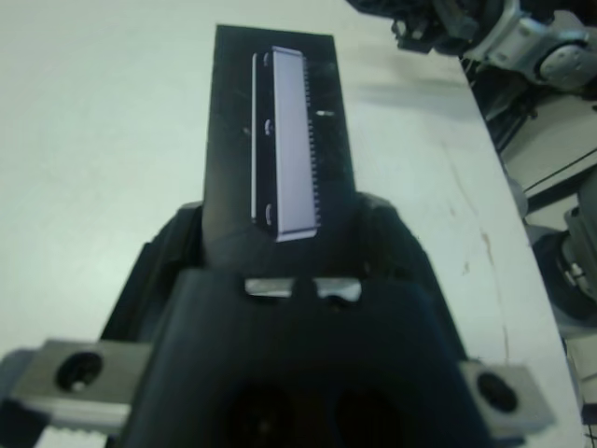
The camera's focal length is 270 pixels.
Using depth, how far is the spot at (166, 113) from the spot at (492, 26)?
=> 28.2 cm
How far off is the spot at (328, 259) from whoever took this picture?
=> 9.4 cm
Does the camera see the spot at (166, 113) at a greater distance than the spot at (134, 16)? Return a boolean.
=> False
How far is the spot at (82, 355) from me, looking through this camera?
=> 5.2 cm
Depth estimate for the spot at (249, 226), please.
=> 9.5 cm
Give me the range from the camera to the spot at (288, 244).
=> 9.4 cm
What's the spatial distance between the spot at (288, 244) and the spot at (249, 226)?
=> 1.5 cm
